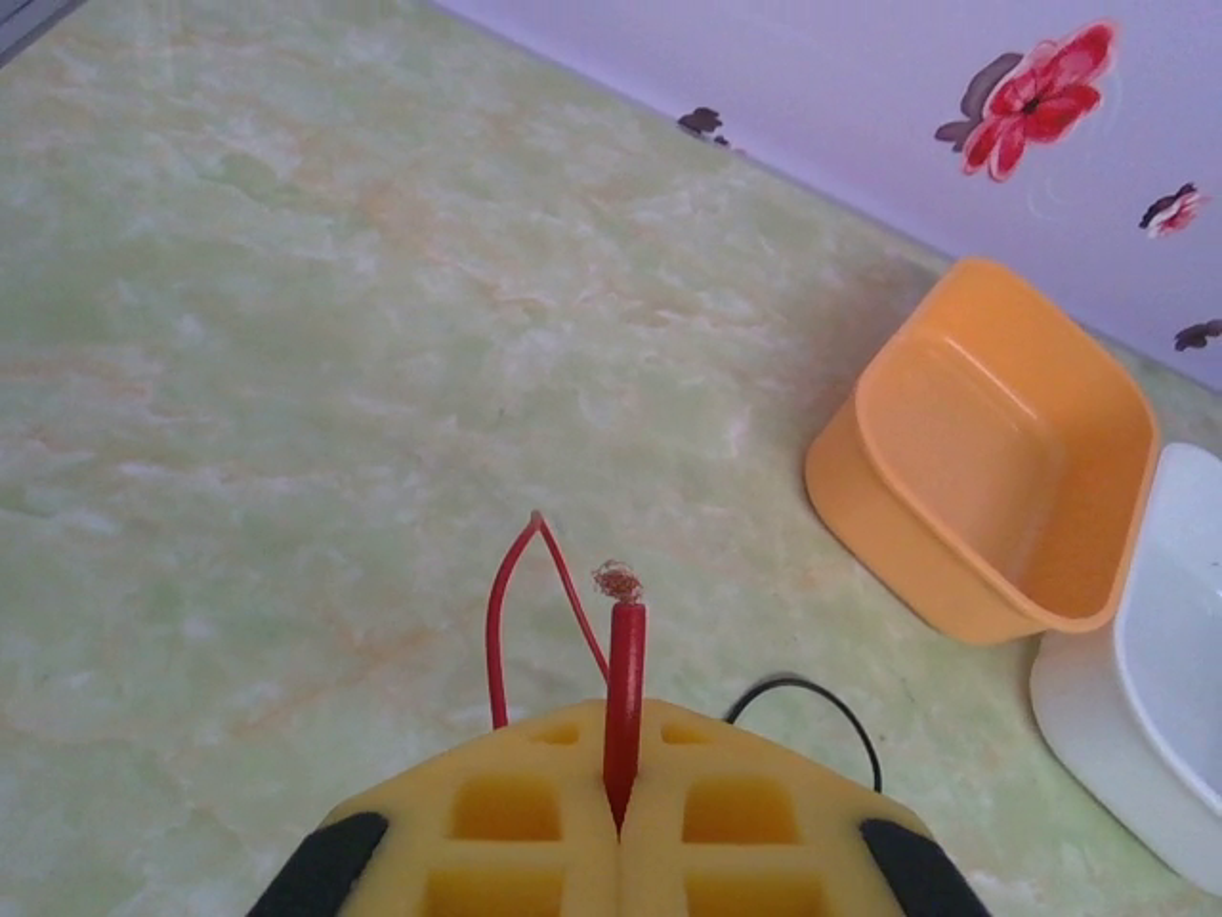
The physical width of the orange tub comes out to 6.5 inches.
